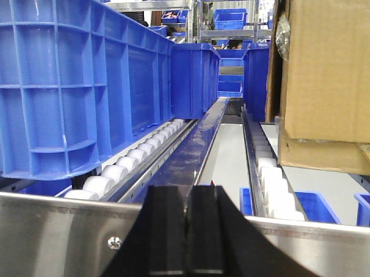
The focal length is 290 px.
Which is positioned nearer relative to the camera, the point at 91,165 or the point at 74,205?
the point at 74,205

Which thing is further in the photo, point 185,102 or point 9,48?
point 185,102

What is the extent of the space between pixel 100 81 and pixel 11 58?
77mm

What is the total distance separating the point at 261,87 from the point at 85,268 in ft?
1.742

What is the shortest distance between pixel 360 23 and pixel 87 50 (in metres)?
0.259

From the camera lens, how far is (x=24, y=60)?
0.778 ft

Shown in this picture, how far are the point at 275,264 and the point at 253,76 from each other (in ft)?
1.979

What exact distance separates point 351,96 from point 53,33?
28.2 cm

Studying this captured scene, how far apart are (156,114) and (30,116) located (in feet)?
0.894

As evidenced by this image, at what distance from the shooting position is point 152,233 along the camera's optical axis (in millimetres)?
81

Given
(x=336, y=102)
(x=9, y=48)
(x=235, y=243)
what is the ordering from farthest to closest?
(x=336, y=102), (x=9, y=48), (x=235, y=243)

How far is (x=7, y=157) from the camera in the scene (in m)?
0.254

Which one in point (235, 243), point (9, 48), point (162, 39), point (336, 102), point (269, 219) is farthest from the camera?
point (162, 39)

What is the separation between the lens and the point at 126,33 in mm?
346

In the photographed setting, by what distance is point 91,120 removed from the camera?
0.913ft

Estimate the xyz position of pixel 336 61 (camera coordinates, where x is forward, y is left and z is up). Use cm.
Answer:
(28.9, -14.9, 6.8)

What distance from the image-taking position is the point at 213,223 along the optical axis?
0.088m

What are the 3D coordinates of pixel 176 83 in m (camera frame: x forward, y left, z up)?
(0.605, 0.020, 0.097)

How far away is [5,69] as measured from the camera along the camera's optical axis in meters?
0.243

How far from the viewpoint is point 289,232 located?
17.4cm

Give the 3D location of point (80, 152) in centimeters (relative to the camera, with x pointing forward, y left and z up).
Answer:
(27.1, 9.9, -2.2)

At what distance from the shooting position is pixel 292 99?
0.310m

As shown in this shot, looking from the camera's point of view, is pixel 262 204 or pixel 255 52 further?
pixel 255 52
